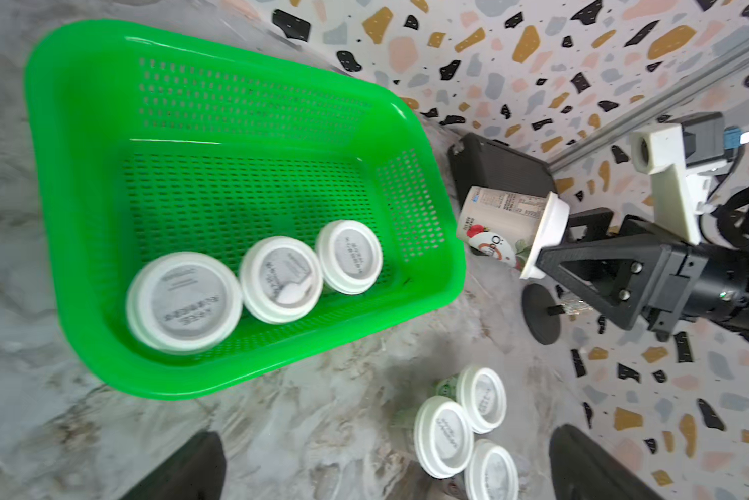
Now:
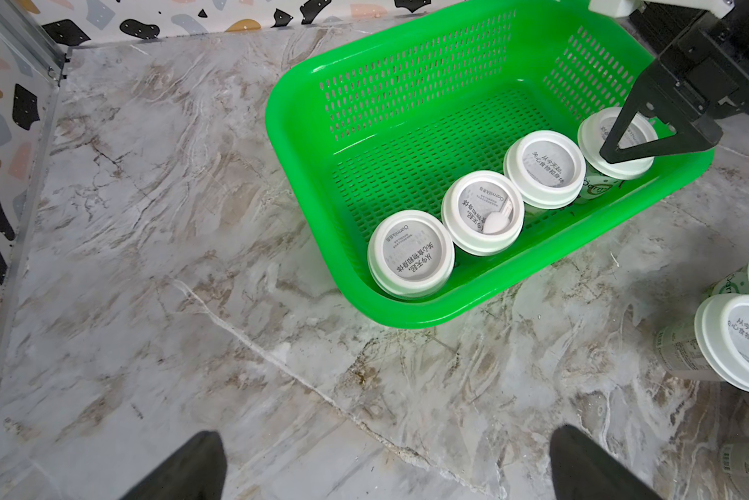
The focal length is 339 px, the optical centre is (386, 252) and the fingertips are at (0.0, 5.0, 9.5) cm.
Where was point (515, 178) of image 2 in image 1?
[323, 255]
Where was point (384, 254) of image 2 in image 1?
[152, 296]
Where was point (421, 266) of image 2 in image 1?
[195, 321]
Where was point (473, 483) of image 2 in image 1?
out of view
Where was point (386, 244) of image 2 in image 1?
[160, 284]
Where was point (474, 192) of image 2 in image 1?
[282, 257]
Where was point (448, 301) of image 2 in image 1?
[213, 370]
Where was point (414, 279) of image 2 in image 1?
[180, 336]
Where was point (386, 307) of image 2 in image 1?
[126, 365]
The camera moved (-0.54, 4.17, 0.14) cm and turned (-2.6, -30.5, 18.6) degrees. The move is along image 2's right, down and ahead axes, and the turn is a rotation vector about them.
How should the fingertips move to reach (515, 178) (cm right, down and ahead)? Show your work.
Match in image 1: (323, 255)
Lens distortion: small, but non-square pixels can throw off triangulation
Estimated depth ≈ 30.5 cm
Right of the camera ≈ 11.7 cm
Down from the camera ≈ -6.3 cm
From the fingertips = (right, down, depth) - fingertips = (11.7, -6.3, 30.5) - (0.0, 5.0, 9.5) = (11.7, -11.3, 21.0) cm
Between the fingers? no
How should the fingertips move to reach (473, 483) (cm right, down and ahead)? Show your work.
Match in image 1: out of view, so can't triangulate
Estimated depth ≈ 28.7 cm
Right of the camera ≈ 7.4 cm
Down from the camera ≈ 18.2 cm
From the fingertips = (right, down, depth) - fingertips = (7.4, 18.2, 28.7) - (0.0, 5.0, 9.5) = (7.4, 13.2, 19.2) cm
Between the fingers? no
